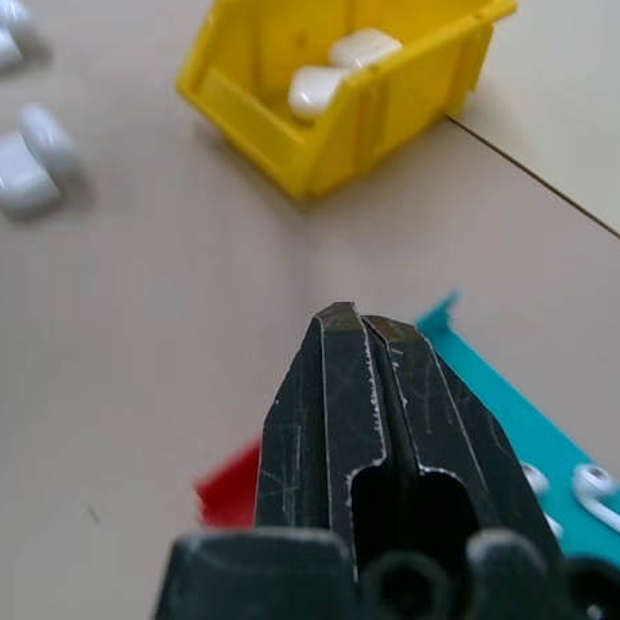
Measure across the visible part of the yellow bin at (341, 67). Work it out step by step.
True span ≈ 15.0 cm
Opposite edges: (214, 2), (441, 118)
Apparent span = sqrt((441 - 214)^2 + (118 - 2)^2) = 255 px
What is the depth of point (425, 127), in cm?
33.5
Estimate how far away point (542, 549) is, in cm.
5.6
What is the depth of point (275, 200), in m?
0.315
